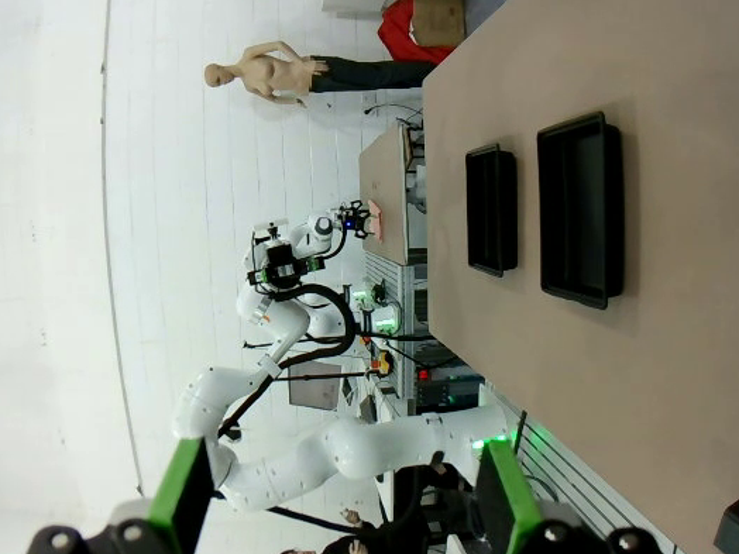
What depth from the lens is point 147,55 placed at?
3144 mm

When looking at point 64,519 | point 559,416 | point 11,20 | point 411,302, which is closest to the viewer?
point 559,416

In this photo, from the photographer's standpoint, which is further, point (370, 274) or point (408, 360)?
point (370, 274)

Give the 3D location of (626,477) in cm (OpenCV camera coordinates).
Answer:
(26.2, 19.7, 44.1)

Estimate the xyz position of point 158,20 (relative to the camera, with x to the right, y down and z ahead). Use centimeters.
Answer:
(-148.7, -187.6, 313.4)

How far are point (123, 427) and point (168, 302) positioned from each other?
1011mm

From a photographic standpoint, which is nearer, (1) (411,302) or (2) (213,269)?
(1) (411,302)

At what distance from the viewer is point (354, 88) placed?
3.24m

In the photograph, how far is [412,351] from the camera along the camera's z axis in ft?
7.17

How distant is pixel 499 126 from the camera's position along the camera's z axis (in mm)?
724

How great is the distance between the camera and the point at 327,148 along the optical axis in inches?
141.99

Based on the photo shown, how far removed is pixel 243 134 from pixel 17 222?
1.75 metres

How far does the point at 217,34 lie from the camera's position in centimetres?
327.1

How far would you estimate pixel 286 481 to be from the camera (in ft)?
3.15

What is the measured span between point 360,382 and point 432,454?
6.177ft

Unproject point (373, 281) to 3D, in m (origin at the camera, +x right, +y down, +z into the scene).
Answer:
(0.020, 0.023, 2.797)

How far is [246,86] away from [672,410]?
11.565 feet

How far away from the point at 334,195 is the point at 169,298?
1.39 meters

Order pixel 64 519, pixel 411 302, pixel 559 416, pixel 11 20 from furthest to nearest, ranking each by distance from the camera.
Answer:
1. pixel 64 519
2. pixel 11 20
3. pixel 411 302
4. pixel 559 416

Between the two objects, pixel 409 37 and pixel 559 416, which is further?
pixel 409 37

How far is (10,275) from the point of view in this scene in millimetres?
2985

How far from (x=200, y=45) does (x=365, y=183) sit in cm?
165.9

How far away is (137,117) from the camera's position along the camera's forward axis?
124.83 inches
